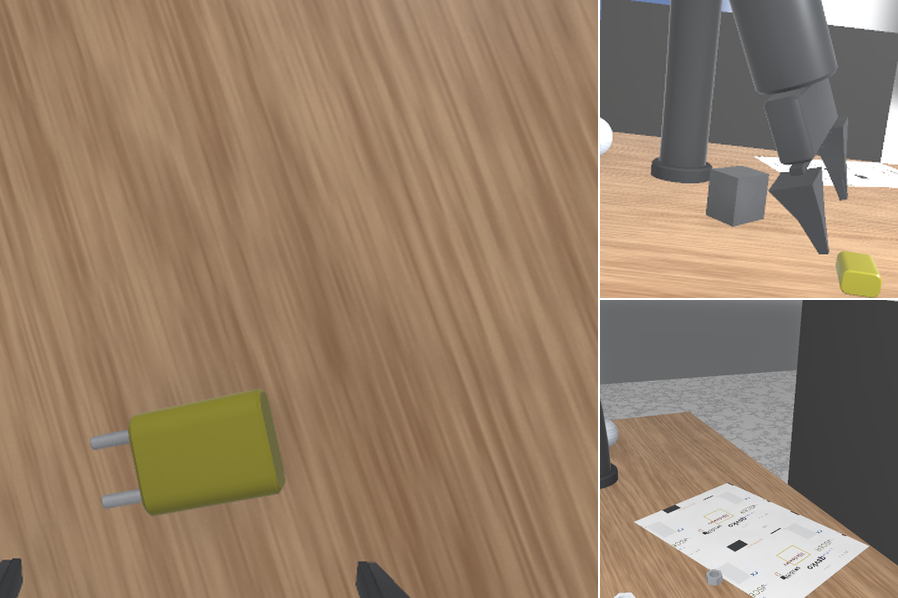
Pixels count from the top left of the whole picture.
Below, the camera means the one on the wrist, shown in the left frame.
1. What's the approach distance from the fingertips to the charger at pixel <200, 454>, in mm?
36 millimeters
